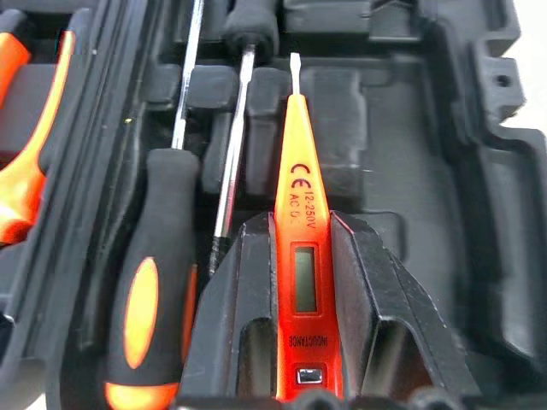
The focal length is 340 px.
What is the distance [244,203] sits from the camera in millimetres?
126

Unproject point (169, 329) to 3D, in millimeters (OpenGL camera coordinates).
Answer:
(-31, -38, -102)

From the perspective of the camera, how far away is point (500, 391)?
10.0 cm

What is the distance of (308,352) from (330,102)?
0.274ft

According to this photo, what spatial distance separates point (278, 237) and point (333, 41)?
0.320 feet

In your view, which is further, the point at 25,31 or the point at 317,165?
the point at 25,31

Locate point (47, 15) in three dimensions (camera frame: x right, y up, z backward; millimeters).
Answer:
(-106, 89, -157)

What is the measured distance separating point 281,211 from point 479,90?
0.266 ft

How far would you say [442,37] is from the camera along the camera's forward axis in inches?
5.15

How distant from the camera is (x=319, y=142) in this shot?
117 mm

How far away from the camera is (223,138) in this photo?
126 mm

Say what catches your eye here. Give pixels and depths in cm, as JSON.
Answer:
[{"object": "slim orange screwdriver", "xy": [301, 214], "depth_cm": 9.4}]

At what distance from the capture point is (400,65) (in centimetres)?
14.6

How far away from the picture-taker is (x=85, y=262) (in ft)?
0.34

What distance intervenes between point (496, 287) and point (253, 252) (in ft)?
0.25

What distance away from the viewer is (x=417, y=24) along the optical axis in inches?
5.53

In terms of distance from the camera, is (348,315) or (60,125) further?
(60,125)
